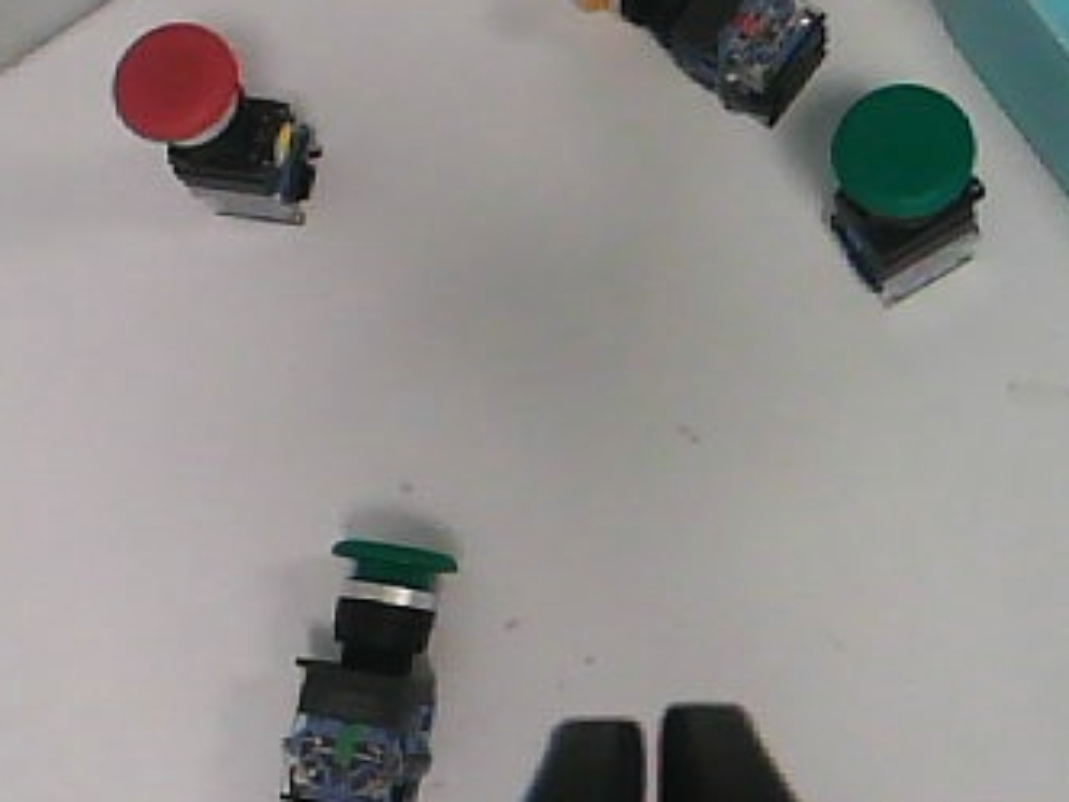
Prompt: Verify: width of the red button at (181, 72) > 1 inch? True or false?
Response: True

